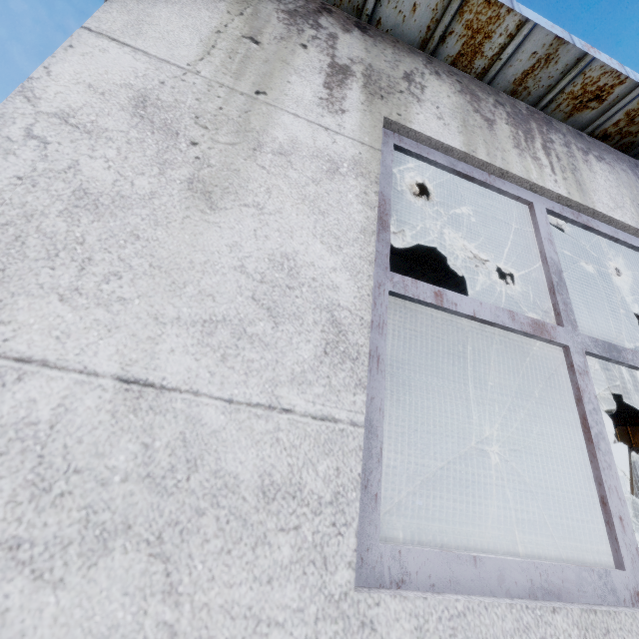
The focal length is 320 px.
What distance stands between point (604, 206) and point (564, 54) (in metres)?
1.07

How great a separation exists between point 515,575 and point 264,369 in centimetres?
105

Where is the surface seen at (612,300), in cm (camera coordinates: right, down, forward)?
(439, -29, 479)

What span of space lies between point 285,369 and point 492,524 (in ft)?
70.3

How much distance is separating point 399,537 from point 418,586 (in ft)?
61.8

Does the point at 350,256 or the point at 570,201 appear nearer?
the point at 350,256

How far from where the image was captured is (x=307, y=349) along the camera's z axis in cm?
106

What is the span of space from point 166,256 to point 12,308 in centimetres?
41

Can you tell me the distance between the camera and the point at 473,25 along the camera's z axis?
212cm

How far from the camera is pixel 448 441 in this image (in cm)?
1700

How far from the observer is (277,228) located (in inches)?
48.4

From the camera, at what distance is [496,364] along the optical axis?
834 centimetres

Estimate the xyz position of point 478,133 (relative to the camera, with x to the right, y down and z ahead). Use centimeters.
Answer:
(103, -120, 206)

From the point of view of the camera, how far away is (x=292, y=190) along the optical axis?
1336 mm

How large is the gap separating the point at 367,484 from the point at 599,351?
1.47 m

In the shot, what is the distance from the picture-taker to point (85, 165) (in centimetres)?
108

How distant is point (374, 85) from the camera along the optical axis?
190 centimetres

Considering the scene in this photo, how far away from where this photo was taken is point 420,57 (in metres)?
2.25

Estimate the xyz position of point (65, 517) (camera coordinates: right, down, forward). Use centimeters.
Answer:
(-56, 44, 71)

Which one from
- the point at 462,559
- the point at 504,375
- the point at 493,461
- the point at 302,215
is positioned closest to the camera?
the point at 462,559

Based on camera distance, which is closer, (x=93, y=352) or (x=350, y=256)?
(x=93, y=352)

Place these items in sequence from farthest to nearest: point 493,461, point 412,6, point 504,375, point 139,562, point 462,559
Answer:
point 493,461 > point 504,375 > point 412,6 > point 462,559 > point 139,562

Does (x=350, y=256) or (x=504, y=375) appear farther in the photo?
(x=504, y=375)
